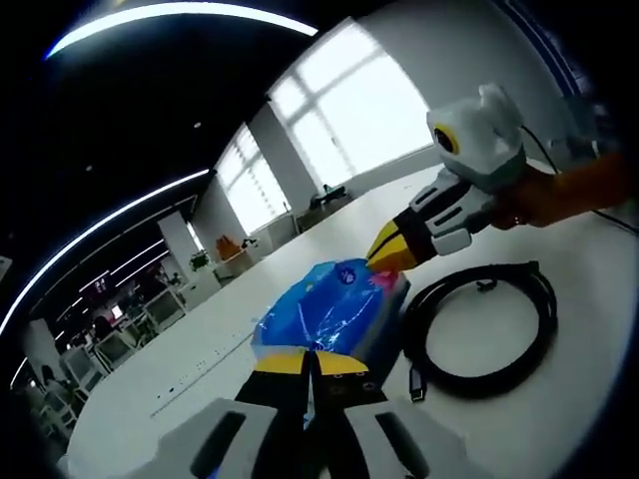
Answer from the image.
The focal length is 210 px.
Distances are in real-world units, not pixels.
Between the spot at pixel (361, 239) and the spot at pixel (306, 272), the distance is 0.15 m.
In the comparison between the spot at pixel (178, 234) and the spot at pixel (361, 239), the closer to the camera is the spot at pixel (361, 239).
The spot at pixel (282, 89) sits 2.26 m from the camera.
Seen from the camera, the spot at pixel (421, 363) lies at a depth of 0.12 m.
